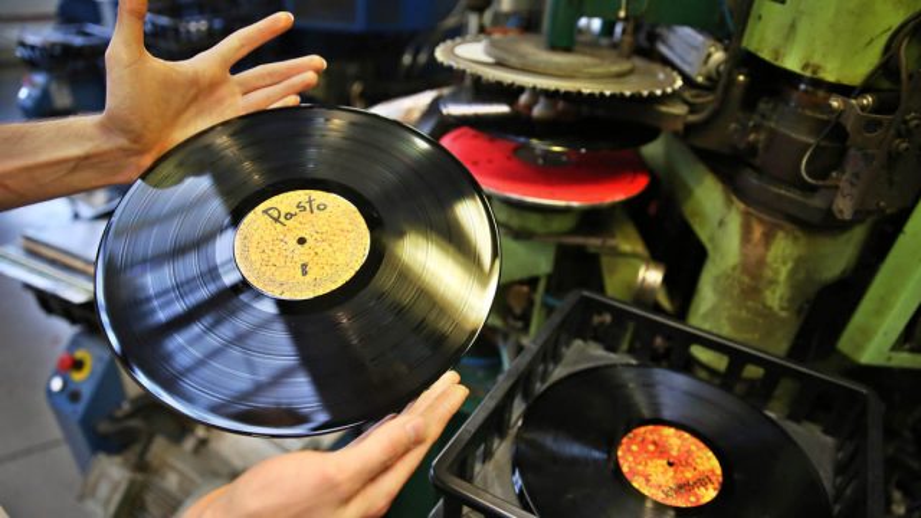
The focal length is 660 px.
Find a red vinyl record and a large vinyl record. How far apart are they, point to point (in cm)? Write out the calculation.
Red vinyl record: pixel (546, 177), depth: about 84.9 cm
Large vinyl record: pixel (298, 271), depth: about 54.7 cm
Offset in the image plane: about 27.2 cm
Depth offset = 84.9 - 54.7 = 30.2 cm
Distance = sqrt(offset in the image plane^2 + depth offset^2) = sqrt(27.2^2 + 30.2^2) = 40.6 cm
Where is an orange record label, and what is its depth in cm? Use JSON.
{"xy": [669, 465], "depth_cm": 59.7}
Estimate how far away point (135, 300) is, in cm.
53.1
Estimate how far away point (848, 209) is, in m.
0.640
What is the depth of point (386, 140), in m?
0.615
